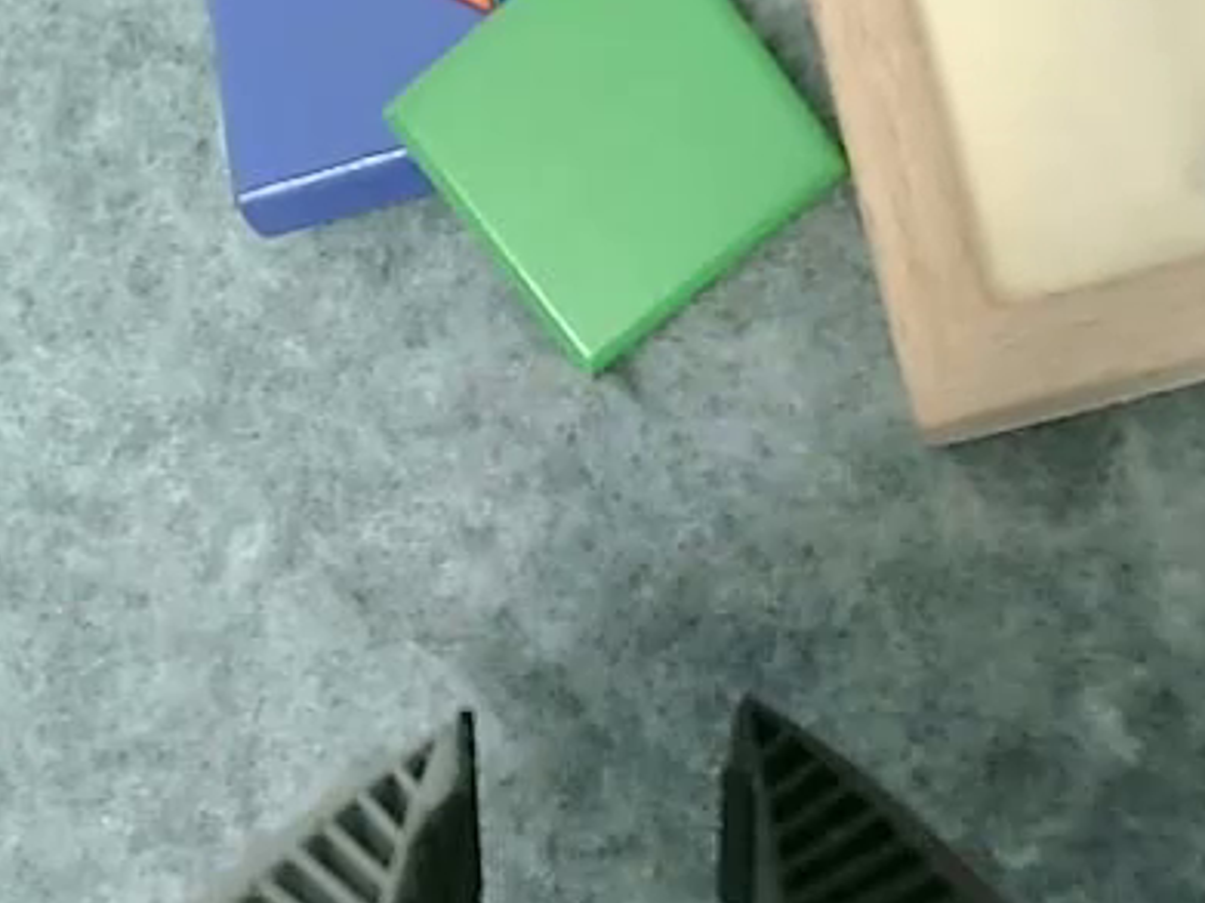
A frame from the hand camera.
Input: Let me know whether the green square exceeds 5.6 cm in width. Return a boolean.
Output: false
